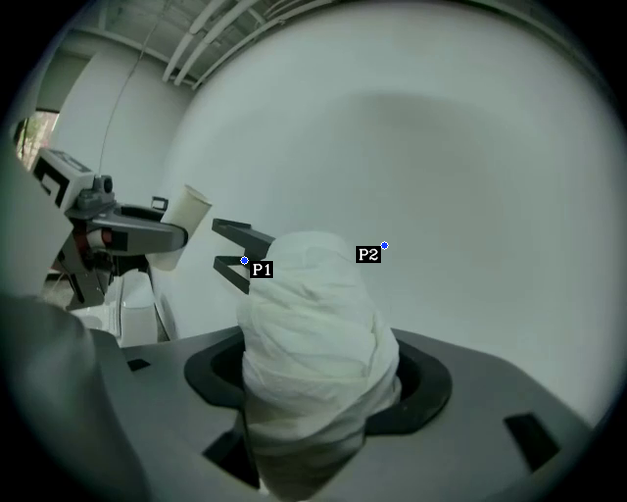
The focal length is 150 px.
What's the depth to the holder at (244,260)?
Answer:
Roughly 12 in from the viewpoint.
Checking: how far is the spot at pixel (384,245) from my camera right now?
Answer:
It's 7 in away.
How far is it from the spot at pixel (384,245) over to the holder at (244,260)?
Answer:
About 11 in apart.
